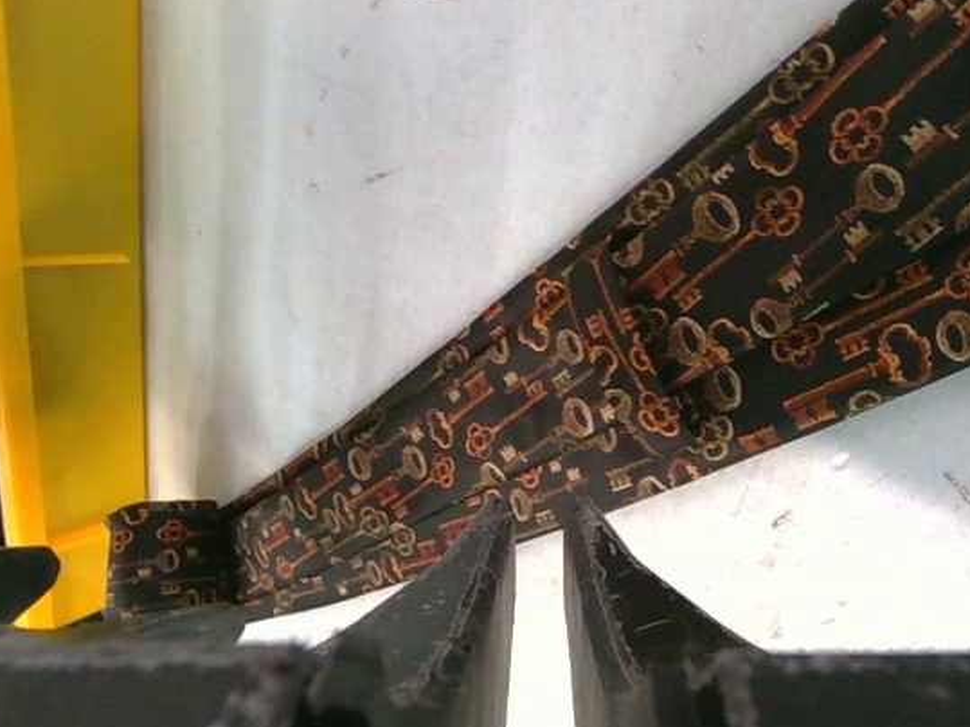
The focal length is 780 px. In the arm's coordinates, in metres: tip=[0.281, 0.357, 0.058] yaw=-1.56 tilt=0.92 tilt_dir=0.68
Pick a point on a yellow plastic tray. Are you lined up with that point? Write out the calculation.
Yellow plastic tray: at (47, 44)
Going straight down, the gripper lands at: (653, 469)
Error right in the picture ≈ -0.219 m
Error up in the picture ≈ 0.124 m
Picture right, in the arm's axes = (cos(yaw), sin(yaw)) = (cos(-1.56), sin(-1.56)) = (0.011, -1.000)
Picture up, in the arm's axes = (-sin(yaw), cos(yaw)) = (1.000, 0.011)
Move = error right × picture right + error up × picture up = -0.219 × (0.011, -1.000) + 0.124 × (1.000, 0.011) = (0.122, 0.220) m
Goal = tip + move = (0.281, 0.357) + (0.122, 0.220) = (0.403, 0.577) m
Distance to move = √(0.122² + 0.220²) = 0.252 m
Lined up (within 0.02 m)? 0.252 ≥ 0.02, so no
